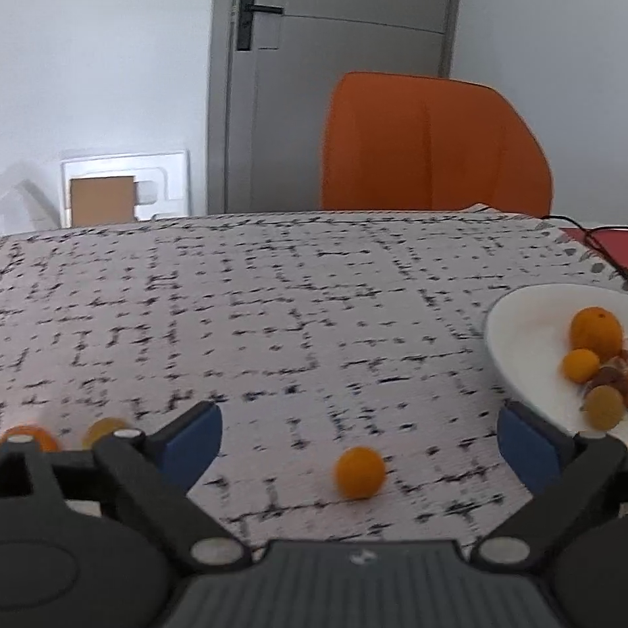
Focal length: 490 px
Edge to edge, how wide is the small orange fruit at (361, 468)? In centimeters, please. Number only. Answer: 2.4
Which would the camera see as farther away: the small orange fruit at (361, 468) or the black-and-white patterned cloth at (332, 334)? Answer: black-and-white patterned cloth
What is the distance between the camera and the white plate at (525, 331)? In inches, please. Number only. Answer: 13.0
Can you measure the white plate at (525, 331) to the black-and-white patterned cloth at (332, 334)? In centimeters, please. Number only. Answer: 13.5
